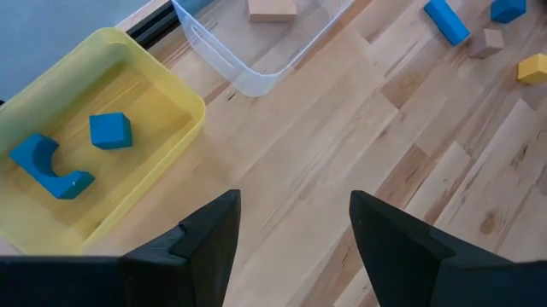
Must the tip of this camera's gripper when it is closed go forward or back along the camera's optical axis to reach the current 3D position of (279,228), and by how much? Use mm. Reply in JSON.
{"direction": "forward", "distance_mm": 206}

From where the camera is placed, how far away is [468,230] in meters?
0.365

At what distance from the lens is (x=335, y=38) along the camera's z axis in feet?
1.220

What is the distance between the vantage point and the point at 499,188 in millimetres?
386

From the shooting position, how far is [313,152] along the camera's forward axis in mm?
339

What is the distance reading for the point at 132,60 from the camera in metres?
0.296

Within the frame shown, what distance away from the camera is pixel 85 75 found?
0.270m

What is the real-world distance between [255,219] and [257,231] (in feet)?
0.044

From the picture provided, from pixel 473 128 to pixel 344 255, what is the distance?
0.266 m

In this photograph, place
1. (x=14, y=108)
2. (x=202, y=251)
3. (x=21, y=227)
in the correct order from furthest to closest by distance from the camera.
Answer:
(x=21, y=227), (x=14, y=108), (x=202, y=251)

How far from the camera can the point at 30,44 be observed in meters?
0.295

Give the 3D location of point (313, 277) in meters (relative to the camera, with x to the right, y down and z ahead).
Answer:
(0.043, 0.139, 0.314)

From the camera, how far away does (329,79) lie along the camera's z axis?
0.360 m

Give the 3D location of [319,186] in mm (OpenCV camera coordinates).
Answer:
(53, 36, 334)

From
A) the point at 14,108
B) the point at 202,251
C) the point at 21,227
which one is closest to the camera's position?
the point at 202,251

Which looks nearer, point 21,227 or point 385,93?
point 21,227

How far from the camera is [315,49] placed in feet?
1.191

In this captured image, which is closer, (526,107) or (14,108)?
(14,108)

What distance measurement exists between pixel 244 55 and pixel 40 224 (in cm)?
28.1

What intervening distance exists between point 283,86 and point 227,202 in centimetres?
27.6

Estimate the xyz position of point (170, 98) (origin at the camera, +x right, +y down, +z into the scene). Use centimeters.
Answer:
(-11.9, -6.6, 31.4)

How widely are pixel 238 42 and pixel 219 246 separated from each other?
0.318 m

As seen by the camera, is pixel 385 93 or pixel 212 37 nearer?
pixel 212 37

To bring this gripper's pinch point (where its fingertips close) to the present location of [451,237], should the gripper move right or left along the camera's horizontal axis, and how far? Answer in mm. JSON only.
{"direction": "right", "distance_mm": 35}

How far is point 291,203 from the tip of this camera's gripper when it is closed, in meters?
0.217

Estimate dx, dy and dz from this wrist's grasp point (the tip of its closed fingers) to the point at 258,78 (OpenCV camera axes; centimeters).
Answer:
(-2.6, -9.4, 16.0)

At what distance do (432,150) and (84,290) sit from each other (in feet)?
1.363
